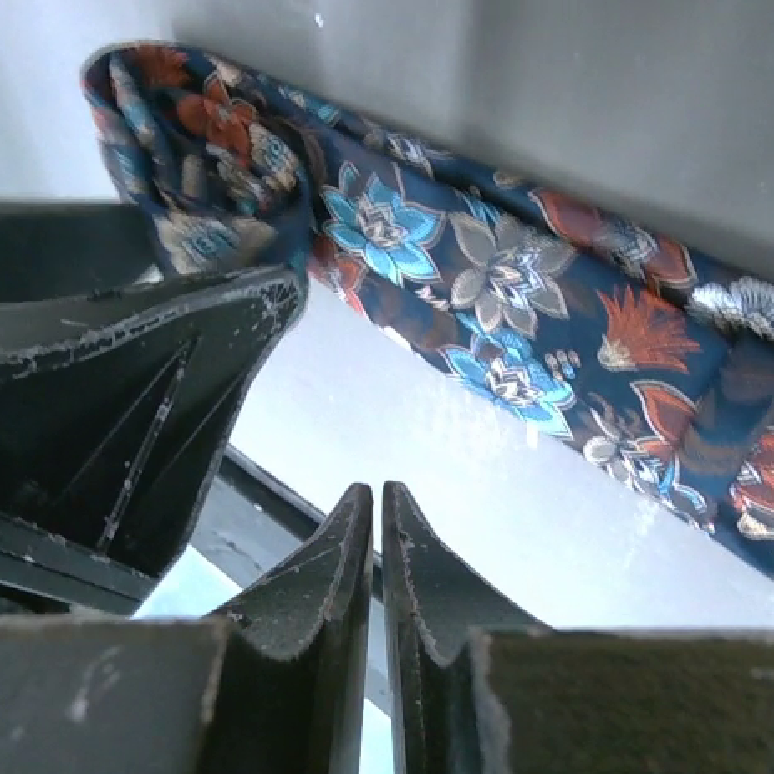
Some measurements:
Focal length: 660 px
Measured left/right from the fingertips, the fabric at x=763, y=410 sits 3 inches right.
